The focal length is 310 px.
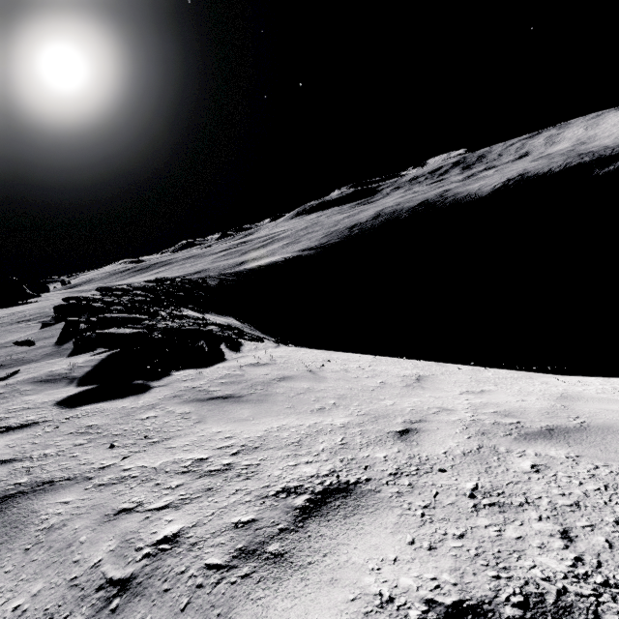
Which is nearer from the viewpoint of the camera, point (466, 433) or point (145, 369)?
point (466, 433)

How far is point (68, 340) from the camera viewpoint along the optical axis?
1045cm

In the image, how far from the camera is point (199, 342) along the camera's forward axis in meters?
9.06

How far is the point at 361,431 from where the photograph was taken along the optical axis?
10.7ft

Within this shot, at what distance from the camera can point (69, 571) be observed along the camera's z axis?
1529mm

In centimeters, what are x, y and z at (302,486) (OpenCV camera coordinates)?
(-5, 122, 213)

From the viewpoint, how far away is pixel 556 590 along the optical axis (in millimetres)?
1191

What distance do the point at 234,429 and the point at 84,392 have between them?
360 cm

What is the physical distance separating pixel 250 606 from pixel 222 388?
4.15 meters

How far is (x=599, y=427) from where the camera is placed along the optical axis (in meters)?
3.02

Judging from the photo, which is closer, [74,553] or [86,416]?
[74,553]

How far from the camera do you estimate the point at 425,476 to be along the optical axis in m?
2.19

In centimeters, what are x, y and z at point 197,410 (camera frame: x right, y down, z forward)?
(-154, 139, 425)

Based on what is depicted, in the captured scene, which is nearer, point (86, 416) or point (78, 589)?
point (78, 589)

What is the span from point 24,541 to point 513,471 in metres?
3.11

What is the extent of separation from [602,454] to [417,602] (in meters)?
2.25

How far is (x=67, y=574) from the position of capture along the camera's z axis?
1.52 metres

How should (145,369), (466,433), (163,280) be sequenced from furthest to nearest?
(163,280), (145,369), (466,433)

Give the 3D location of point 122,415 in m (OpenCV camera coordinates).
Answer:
(-2.46, 1.39, 4.06)

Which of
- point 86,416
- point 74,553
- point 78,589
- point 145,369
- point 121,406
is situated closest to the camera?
point 78,589

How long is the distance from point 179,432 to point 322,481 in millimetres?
2115

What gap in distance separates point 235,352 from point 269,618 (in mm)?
7242

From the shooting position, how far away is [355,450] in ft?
9.03
